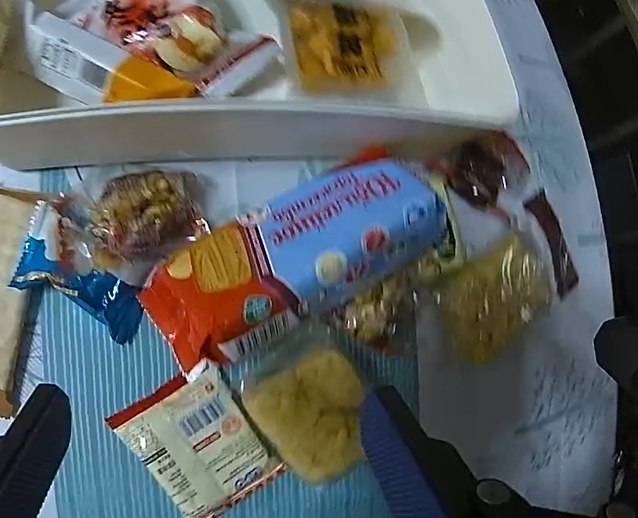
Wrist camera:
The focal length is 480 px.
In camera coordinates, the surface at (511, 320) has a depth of 31.5 centimetres.
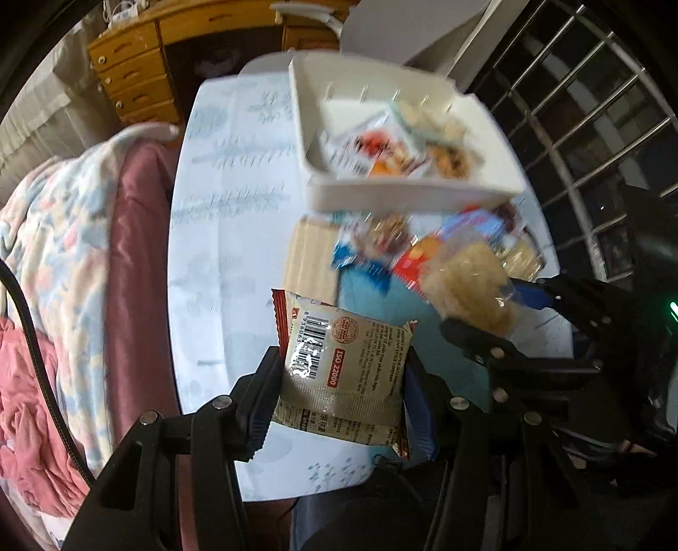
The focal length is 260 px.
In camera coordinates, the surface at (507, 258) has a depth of 33.3 centimetres.
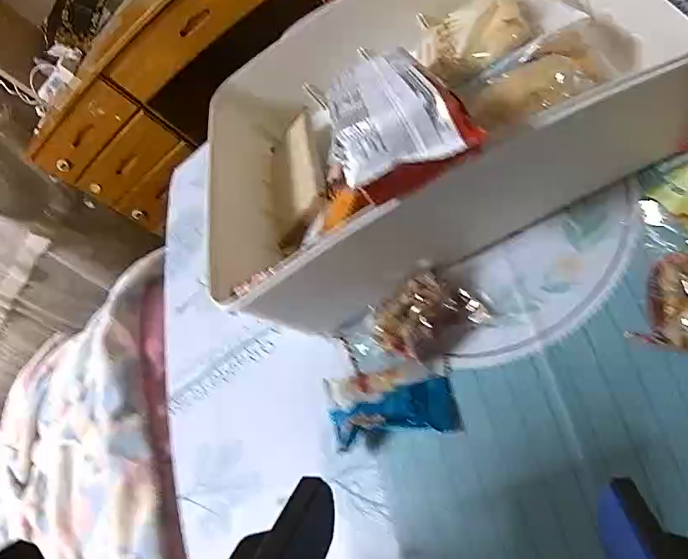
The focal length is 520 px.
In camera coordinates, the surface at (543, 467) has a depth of 24.0 centimetres.
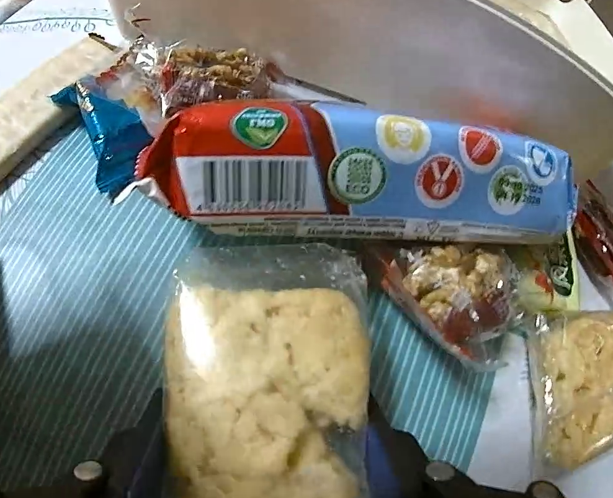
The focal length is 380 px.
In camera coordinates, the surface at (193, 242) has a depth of 14.0 centimetres.
